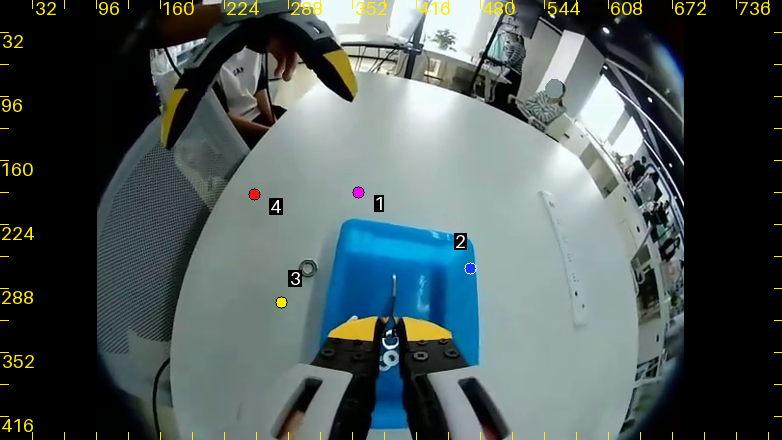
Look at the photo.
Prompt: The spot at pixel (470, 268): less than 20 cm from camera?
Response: yes

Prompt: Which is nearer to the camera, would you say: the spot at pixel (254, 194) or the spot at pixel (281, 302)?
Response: the spot at pixel (281, 302)

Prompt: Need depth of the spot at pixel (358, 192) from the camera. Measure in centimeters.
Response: approx. 26.2 cm

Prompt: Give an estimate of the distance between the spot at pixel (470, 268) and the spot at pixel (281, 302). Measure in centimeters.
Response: approx. 18.4 cm

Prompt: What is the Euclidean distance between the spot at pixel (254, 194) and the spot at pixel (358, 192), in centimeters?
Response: approx. 14.6 cm

